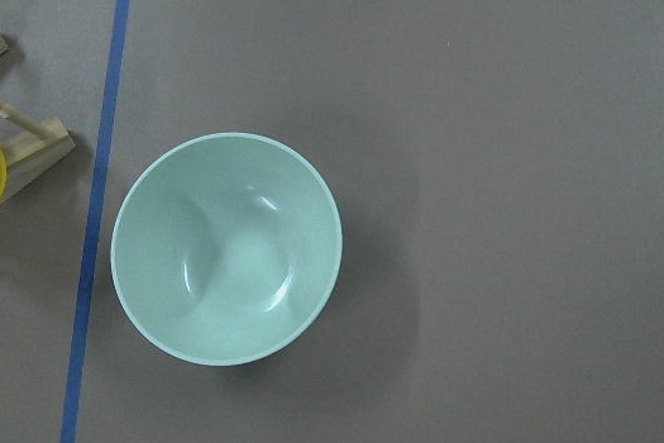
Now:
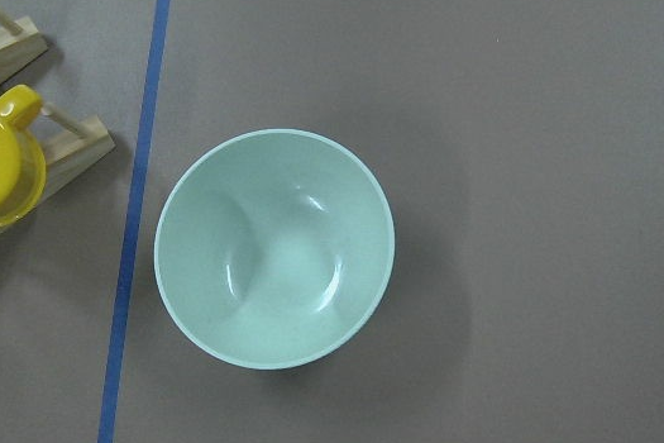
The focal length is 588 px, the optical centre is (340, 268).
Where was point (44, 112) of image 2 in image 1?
[3, 114]
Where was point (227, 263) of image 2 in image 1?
[184, 263]
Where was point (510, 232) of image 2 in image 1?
[457, 231]
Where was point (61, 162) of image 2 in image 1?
[21, 163]
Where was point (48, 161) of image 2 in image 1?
[9, 162]
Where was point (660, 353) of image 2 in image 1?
[596, 347]
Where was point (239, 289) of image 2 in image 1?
[196, 287]
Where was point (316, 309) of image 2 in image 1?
[270, 306]
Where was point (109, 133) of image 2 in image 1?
[69, 134]
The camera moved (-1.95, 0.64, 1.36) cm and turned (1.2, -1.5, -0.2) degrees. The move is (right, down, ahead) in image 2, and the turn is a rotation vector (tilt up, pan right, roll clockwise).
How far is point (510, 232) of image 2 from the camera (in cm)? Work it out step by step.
Match in image 1: (457, 231)
Lens distortion: small
Corrected for the turn = (457, 231) rotated by (-1.2, 1.5, 0.2) degrees = (473, 244)
Shift in x = 473 − 510 = -37 px
Pixels from centre = 473 − 340 = 133 px
Depth = (focal length × move right − pixels from centre × move ahead) ÷ shift = (588 × (-1.95) − 133 × 1.36) ÷ (-37) = (-1146.6 − 180.88) ÷ (-37) = -1327.48 ÷ (-37) = 35.9 cm
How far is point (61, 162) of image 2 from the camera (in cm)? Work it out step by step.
Match in image 1: (21, 163)
Lens distortion: small
Corrected for the turn = (21, 163) rotated by (-1.2, 1.5, 0.2) degrees = (42, 176)
Shift in x = 42 − 61 = -19 px
Pixels from centre = 42 − 340 = -298 px
Depth = (focal length × move right − pixels from centre × move ahead) ÷ shift = (588 × (-1.95) − (-298) × 1.36) ÷ (-19) = (-1146.6 − (-405.28)) ÷ (-19) = -741.32 ÷ (-19) = 39.0 cm
